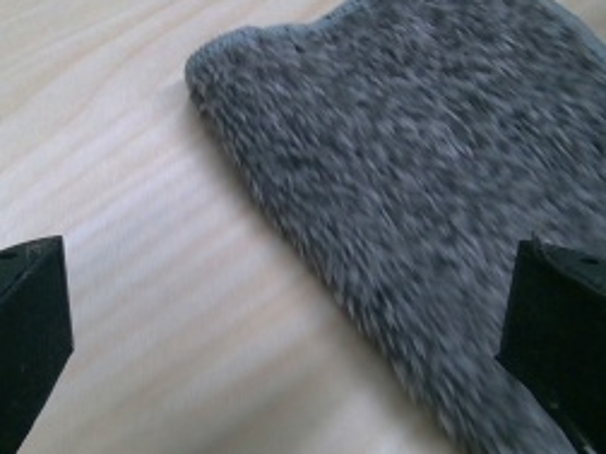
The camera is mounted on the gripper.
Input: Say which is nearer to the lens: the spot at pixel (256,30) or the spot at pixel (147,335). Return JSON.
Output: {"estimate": "spot at pixel (147,335)"}
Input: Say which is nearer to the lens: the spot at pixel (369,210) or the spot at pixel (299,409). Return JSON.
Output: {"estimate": "spot at pixel (299,409)"}
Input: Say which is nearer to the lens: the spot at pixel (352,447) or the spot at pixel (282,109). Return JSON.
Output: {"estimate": "spot at pixel (352,447)"}
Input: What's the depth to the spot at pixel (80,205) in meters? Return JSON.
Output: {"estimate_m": 0.142}
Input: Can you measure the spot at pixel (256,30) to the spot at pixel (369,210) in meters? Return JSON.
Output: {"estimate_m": 0.069}
